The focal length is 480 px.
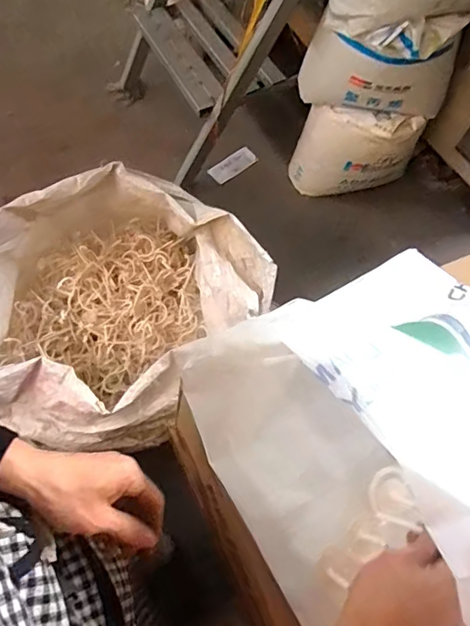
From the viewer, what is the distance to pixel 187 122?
185.5 cm

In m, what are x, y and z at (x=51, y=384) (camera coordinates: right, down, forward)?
(-0.408, 0.155, 1.045)

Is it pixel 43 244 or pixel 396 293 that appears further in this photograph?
pixel 43 244

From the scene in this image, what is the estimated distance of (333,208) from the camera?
1.736m

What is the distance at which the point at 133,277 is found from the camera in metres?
1.270

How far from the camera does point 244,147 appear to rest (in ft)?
5.688

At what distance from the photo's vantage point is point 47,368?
3.413 ft

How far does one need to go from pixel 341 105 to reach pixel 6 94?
147.7 centimetres

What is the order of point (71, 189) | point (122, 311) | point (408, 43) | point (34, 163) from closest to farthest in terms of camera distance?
point (408, 43) < point (71, 189) < point (122, 311) < point (34, 163)

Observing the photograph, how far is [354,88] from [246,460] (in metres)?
1.014

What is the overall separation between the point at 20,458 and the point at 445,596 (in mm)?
353

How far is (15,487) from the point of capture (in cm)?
36.5

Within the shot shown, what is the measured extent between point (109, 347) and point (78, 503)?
2.871 ft

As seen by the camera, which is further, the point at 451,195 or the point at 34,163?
the point at 34,163

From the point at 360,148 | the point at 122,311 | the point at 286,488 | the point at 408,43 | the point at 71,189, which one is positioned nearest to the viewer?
the point at 286,488

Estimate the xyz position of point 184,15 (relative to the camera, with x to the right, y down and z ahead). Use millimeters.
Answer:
(-164, -958, 1452)

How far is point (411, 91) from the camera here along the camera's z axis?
116.9 cm

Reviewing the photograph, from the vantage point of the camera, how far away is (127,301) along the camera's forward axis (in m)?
1.249

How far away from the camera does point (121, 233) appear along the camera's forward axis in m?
1.369

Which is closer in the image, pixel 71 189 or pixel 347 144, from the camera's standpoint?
pixel 71 189

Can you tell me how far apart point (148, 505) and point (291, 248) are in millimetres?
1522

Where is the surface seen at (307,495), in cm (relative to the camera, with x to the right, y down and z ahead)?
(8.2, 21.1, 59.2)

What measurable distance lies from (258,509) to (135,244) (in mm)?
884
